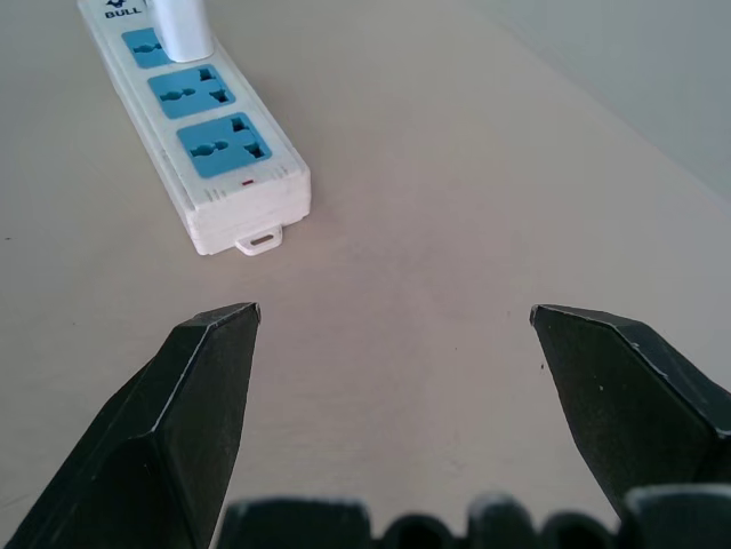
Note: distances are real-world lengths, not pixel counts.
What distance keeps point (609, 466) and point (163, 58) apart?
0.835ft

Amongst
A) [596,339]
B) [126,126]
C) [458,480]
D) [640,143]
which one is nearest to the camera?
[596,339]

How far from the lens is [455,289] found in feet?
0.729

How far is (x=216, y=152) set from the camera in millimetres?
202

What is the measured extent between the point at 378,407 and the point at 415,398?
0.054ft

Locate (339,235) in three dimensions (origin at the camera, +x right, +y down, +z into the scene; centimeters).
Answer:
(-1.0, -2.0, 22.9)

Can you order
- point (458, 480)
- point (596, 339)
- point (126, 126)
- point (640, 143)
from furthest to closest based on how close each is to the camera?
1. point (640, 143)
2. point (126, 126)
3. point (458, 480)
4. point (596, 339)

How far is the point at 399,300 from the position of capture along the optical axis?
214 mm

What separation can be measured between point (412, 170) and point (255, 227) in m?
0.101

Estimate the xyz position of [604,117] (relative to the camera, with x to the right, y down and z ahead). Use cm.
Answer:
(17.6, -11.2, 32.0)

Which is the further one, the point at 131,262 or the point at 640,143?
the point at 640,143

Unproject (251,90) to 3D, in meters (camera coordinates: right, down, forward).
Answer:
(-0.055, -0.093, 0.228)

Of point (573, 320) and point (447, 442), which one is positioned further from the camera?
point (447, 442)

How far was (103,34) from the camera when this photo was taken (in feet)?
0.762

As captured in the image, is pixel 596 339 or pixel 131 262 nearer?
pixel 596 339

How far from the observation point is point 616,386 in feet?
0.241

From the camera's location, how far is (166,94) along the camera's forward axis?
21.7 cm

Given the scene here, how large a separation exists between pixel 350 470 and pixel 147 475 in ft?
0.395

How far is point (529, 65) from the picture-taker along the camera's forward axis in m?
0.342

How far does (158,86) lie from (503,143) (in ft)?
0.665

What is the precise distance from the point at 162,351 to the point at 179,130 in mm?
164

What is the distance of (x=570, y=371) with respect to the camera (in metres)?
0.087

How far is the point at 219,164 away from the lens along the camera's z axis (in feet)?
0.652
